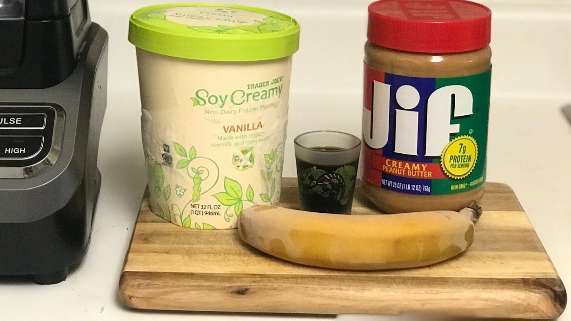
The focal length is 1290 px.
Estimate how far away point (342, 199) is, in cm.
90.8
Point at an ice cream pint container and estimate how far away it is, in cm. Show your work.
Position in the image: (212, 108)
Opposite edges: (212, 229), (214, 6)
Apparent size = sqrt((214 - 212)**2 + (229 - 6)**2) = 223 px
Actual size ~ 15.4 cm
Depth = focal length * actual size / apparent size = 1290 * 15.4 / 223 = 89.1 cm
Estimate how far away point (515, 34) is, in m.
1.257
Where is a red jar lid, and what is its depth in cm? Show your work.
Position in the image: (429, 24)
Opposite edges: (370, 23), (489, 27)
Apparent size = sqrt((489 - 370)**2 + (27 - 23)**2) = 119 px
Actual size ~ 8.2 cm
Depth = focal length * actual size / apparent size = 1290 * 8.2 / 119 = 88.9 cm
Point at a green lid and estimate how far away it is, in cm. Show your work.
Position in the image: (214, 32)
Opposite edges: (129, 27), (299, 36)
Apparent size = sqrt((299 - 129)**2 + (36 - 27)**2) = 170 px
Actual size ~ 11.7 cm
Depth = focal length * actual size / apparent size = 1290 * 11.7 / 170 = 88.8 cm
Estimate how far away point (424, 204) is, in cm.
89.1
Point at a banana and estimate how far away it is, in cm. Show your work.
Position in the image: (358, 238)
Opposite edges: (240, 235), (472, 238)
Apparent size = sqrt((472 - 240)**2 + (238 - 235)**2) = 232 px
Actual size ~ 15.2 cm
Depth = focal length * actual size / apparent size = 1290 * 15.2 / 232 = 84.5 cm
